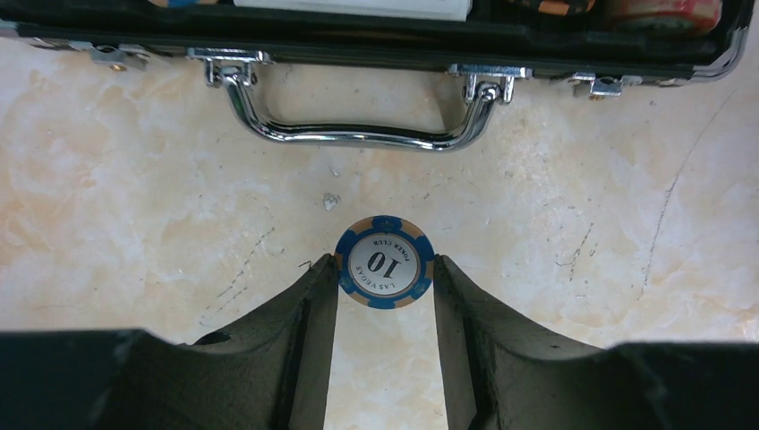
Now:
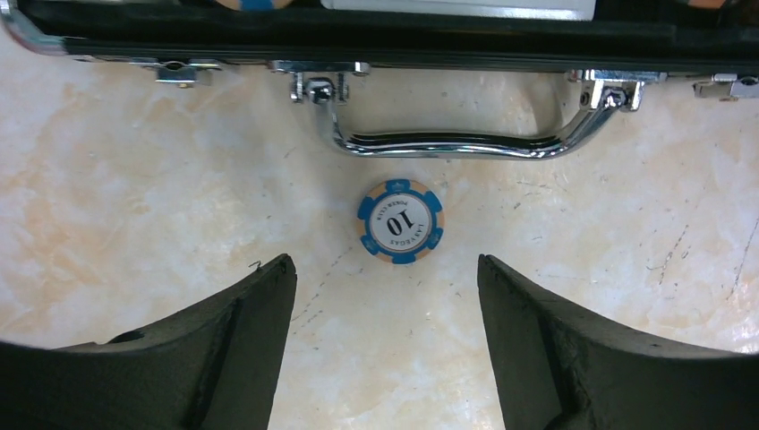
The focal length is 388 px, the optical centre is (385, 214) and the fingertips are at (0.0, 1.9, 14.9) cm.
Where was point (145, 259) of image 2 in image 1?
[89, 229]
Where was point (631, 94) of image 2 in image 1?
[503, 88]
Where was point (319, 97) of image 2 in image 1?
[229, 82]
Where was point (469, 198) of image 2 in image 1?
[381, 187]
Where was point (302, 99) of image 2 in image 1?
[215, 84]
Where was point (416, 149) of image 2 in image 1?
[327, 136]
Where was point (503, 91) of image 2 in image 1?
[409, 90]
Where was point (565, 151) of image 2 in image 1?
[462, 145]
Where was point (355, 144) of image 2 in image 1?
[271, 130]
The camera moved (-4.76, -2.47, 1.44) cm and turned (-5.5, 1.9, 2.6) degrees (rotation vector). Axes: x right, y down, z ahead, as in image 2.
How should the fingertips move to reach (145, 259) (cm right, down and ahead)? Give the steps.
In image 1: (89, 229)
Lens distortion: small
Corrected for the turn = (89, 229) rotated by (5.5, -1.9, -2.6) degrees = (69, 206)
Disparity in x = 69 − 145 = -76 px
Pixels from centre = 69 − 385 = -316 px
Depth = (focal length × move right − pixels from centre × move ahead) / disparity = (388 × (-4.76) − (-316) × 1.44) / (-76) = (-1846.88 − (-455.04)) / (-76) = -1391.84 / (-76) = 18.3 cm
Right of the camera = (x − centre x) × depth / focal length = (145 − 385) × 18.3 / 388 = -11.3 cm
Down from the camera = (y − centre y) × depth / focal length = (259 − 214) × 18.3 / 388 = 2.1 cm
Offset = (right, down, depth) − fingertips = (-11.3, 2.1, 18.3) − (0.0, 1.9, 14.9) = (-11.3, 0.2, 3.4) cm
If I closed now, would that point be between the fingertips? no
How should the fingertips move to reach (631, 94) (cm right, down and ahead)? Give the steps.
In image 1: (503, 88)
Lens distortion: small
Corrected for the turn = (503, 88) rotated by (5.5, -1.9, -2.6) degrees = (486, 42)
Disparity in x = 486 − 631 = -145 px
Pixels from centre = 486 − 385 = 101 px
Depth = (focal length × move right − pixels from centre × move ahead) / disparity = (388 × (-4.76) − 101 × 1.44) / (-145) = (-1846.88 − 145.44) / (-145) = -1992.32 / (-145) = 13.7 cm
Right of the camera ≈ 8.8 cm
Down from the camera ≈ -4.3 cm
Offset = (right, down, depth) − fingertips = (8.8, -4.3, 13.7) − (0.0, 1.9, 14.9) = (8.8, -6.2, -1.2) cm
If I closed now, would that point be between the fingertips? no
